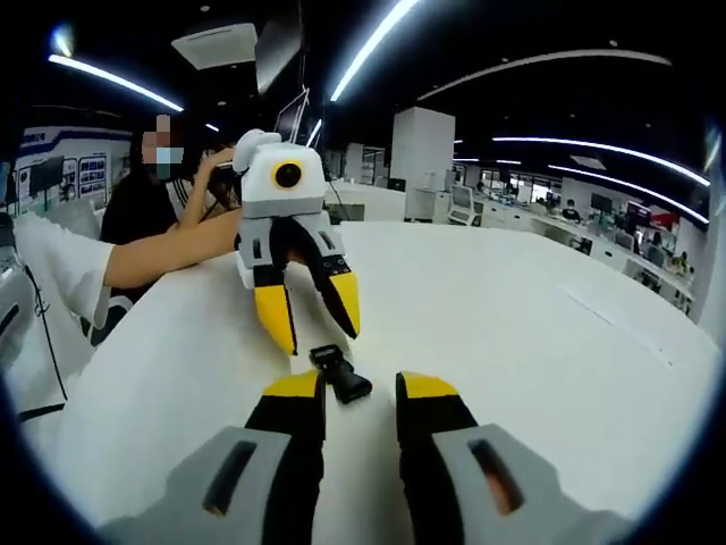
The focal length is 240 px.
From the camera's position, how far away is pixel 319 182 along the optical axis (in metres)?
0.188

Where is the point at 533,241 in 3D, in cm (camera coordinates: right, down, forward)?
(61.8, -10.7, 69.7)

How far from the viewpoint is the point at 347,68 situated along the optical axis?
8.980 feet

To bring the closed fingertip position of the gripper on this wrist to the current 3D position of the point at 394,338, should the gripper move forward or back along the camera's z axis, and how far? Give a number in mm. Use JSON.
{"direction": "forward", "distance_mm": 64}

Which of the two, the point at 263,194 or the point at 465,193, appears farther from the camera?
the point at 465,193

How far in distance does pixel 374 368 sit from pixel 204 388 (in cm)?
11.8

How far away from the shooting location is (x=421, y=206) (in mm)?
4514

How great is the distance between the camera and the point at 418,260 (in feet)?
1.282

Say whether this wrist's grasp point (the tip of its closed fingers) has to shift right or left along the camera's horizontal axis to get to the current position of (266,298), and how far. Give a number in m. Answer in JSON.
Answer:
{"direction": "left", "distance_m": 0.077}

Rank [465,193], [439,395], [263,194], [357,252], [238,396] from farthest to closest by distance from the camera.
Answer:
1. [465,193]
2. [357,252]
3. [263,194]
4. [238,396]
5. [439,395]

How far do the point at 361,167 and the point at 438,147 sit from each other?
6.400 ft

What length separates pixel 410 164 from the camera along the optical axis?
4398 millimetres

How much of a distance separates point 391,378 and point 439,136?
521.3 cm

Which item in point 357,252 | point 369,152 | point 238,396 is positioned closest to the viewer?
point 238,396

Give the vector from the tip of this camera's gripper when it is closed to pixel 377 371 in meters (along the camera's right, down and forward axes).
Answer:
(-0.001, 0.014, 0.027)

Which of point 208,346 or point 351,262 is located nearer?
point 208,346

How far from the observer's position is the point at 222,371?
13.2cm

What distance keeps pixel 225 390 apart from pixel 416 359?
0.451 feet

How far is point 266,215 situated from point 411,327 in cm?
16.1

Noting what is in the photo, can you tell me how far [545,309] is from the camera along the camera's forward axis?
0.840ft

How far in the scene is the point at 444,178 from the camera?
14.101 ft

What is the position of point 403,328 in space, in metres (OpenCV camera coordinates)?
(0.036, 0.052, 0.207)

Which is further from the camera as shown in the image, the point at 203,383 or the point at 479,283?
the point at 479,283

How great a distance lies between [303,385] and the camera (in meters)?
0.093

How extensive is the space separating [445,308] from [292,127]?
0.766 metres

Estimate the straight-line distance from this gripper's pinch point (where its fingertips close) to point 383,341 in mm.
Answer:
61

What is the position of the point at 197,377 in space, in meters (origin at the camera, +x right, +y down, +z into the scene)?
(-0.110, 0.072, 0.120)
